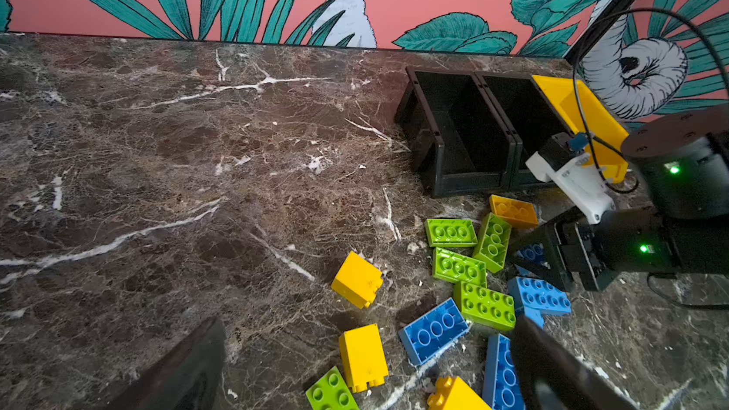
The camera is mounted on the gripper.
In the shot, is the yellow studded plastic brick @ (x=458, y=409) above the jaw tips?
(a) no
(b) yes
a
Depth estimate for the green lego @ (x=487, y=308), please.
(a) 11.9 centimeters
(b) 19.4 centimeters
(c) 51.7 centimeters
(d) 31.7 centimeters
d
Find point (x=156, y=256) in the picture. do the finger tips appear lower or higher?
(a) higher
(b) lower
b
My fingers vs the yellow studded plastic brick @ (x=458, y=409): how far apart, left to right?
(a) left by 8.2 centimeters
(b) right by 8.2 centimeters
b
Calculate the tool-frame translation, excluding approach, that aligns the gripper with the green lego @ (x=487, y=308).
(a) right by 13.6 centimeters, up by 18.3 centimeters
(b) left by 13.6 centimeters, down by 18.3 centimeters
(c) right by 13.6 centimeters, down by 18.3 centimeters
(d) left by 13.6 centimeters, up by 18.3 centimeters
c
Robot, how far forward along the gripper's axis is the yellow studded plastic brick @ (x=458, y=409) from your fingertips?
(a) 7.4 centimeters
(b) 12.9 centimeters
a
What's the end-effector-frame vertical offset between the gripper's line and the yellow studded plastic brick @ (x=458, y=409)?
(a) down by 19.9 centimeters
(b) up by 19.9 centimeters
a
